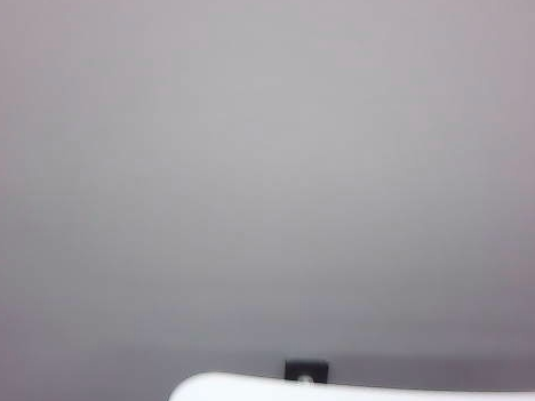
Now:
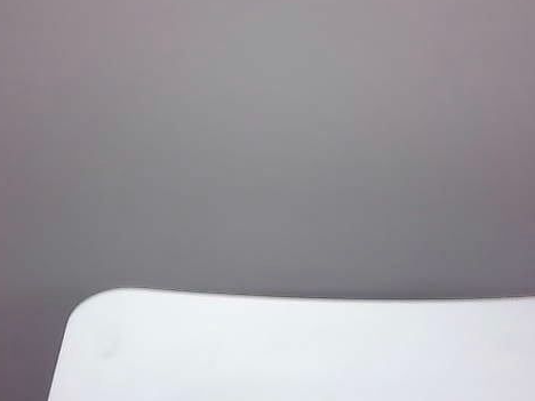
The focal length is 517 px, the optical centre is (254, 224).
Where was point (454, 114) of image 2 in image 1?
[515, 202]
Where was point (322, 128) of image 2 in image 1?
[388, 214]
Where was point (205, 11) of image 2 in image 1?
[282, 120]
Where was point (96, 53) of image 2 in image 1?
[190, 155]
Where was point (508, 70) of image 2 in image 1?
out of view
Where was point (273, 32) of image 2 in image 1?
[343, 135]
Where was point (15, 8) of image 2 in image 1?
[126, 122]
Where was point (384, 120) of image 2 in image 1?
[447, 207]
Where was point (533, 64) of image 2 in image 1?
out of view
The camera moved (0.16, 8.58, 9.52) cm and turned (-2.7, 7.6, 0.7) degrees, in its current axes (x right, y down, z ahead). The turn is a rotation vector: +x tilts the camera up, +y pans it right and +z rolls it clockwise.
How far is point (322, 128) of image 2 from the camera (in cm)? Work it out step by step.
Match in image 1: (388, 214)
Lens distortion: small
Corrected for the turn = (388, 214) rotated by (2.7, -7.6, -0.7) degrees = (317, 189)
Disparity in y = 189 - 128 = 61 px
Pixels from centre = 189 - 224 = -35 px
Depth = (focal length × move down - pixels from centre × move ahead) / disparity = (517 × 8.58 - (-35) × 9.52) / 61 = (4435.86 - (-333.2)) / 61 = 4769.06 / 61 = 78.2 cm
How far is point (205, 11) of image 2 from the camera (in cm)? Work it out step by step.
Match in image 1: (282, 120)
Lens distortion: small
Corrected for the turn = (282, 120) rotated by (2.7, -7.6, -0.7) degrees = (212, 94)
Disparity in y = 94 - 11 = 83 px
Pixels from centre = 94 - 224 = -130 px
Depth = (focal length × move down - pixels from centre × move ahead) / disparity = (517 × 8.58 - (-130) × 9.52) / 83 = (4435.86 - (-1237.6)) / 83 = 5673.46 / 83 = 68.4 cm
